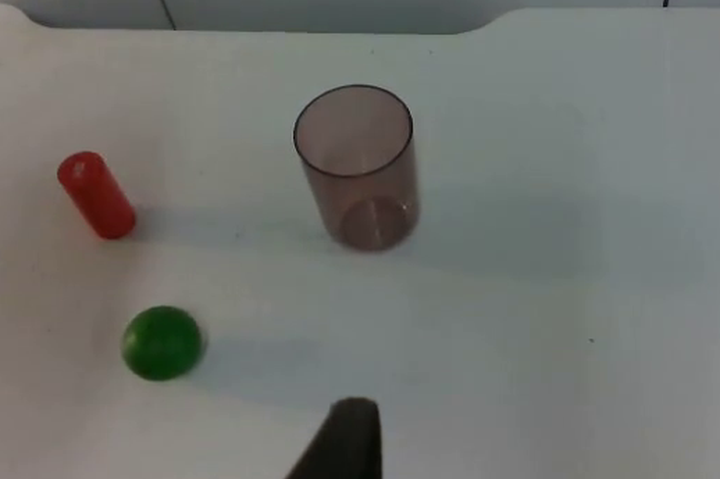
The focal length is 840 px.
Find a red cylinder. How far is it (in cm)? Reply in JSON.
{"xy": [86, 178], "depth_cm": 53.3}
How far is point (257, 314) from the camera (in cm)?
53.7
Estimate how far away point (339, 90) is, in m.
0.507
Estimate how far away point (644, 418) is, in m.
0.477
